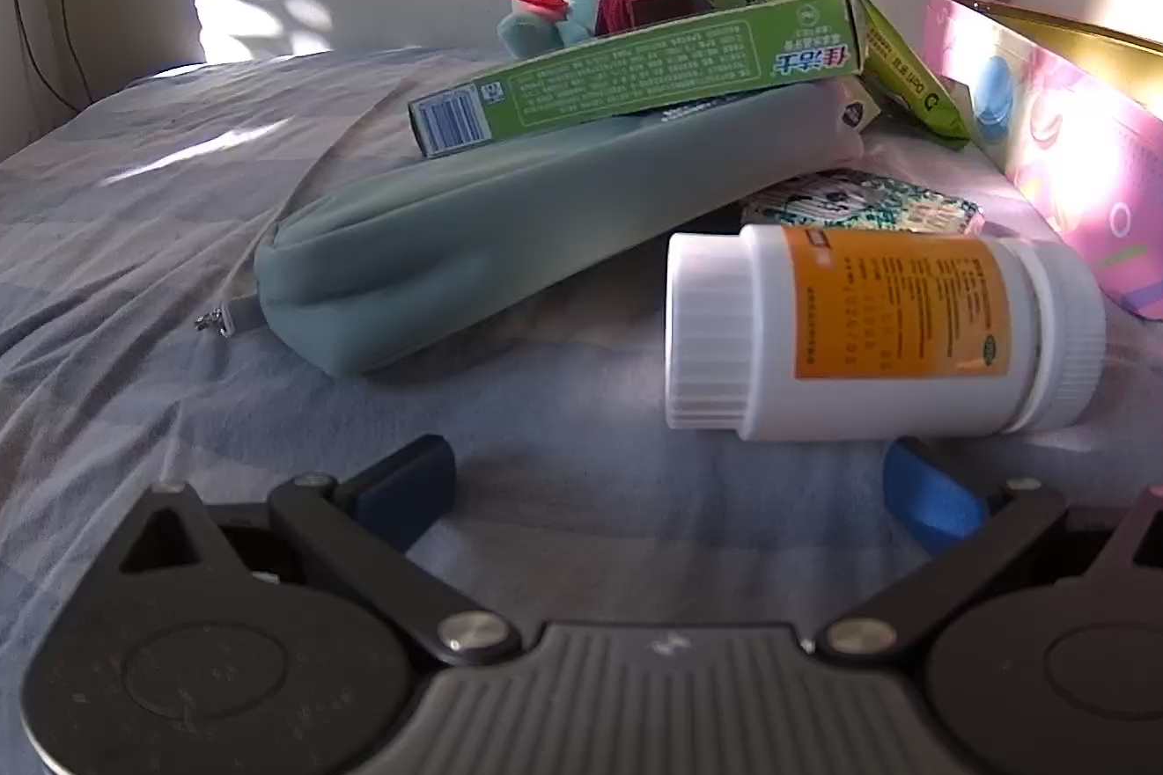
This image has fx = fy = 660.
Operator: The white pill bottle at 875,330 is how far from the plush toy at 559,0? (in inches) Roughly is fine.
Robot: Looks like 13 in.
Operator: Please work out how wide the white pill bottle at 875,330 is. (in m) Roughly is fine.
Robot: Somewhere near 0.05 m.
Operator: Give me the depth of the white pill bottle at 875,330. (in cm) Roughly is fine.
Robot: It's 13 cm away.
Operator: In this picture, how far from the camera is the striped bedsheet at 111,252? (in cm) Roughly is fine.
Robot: 22 cm, roughly.
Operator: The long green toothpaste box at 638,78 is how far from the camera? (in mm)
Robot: Roughly 243 mm.
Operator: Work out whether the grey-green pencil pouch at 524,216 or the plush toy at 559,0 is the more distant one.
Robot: The plush toy sits farther back.
